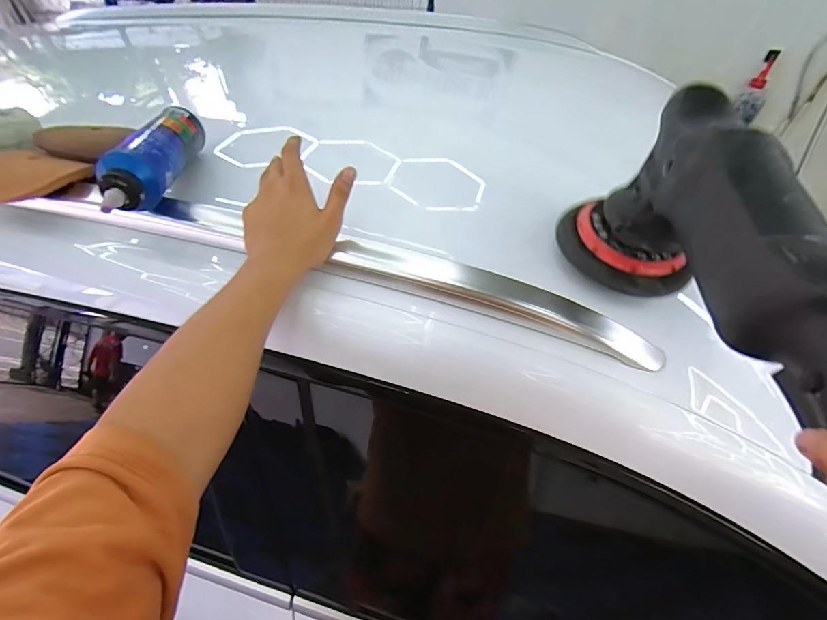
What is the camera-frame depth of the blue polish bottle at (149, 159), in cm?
50.1
